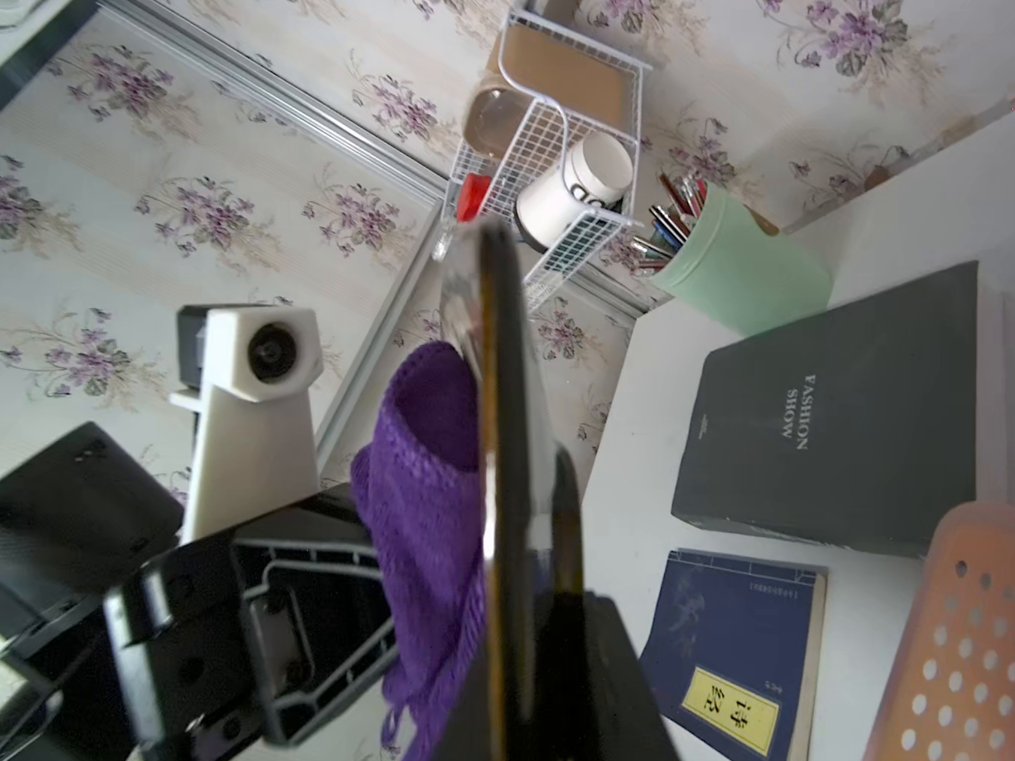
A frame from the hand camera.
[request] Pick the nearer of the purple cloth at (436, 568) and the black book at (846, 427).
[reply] It looks like the purple cloth is nearer.
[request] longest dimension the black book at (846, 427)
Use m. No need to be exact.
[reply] Somewhere around 0.26 metres.
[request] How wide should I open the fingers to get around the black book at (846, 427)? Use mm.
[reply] Maybe 176 millimetres.
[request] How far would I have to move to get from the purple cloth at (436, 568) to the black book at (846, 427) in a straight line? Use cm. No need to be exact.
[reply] That's roughly 34 centimetres.
